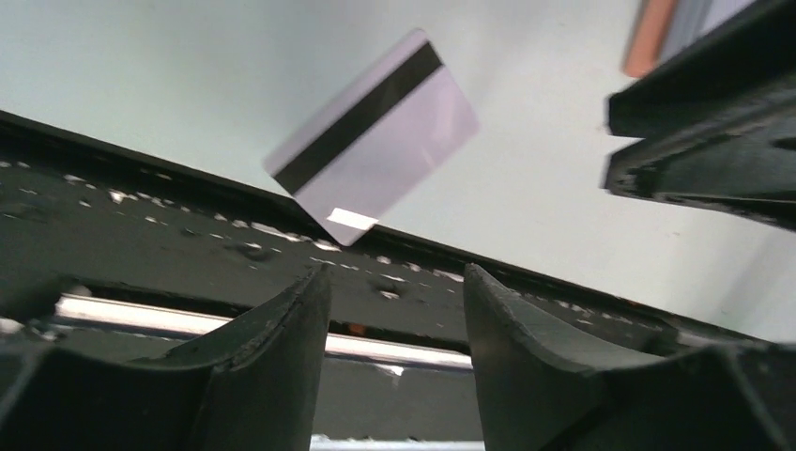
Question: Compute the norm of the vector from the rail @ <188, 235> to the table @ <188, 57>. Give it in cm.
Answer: roughly 6.7 centimeters

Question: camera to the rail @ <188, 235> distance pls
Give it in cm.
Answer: Somewhere near 16.2 centimeters.

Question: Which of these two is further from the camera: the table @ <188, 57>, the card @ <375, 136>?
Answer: That would be the card.

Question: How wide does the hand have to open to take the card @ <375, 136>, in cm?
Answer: Just about 5.4 centimeters.

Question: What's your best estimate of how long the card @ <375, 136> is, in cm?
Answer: My estimate is 8.6 centimeters.

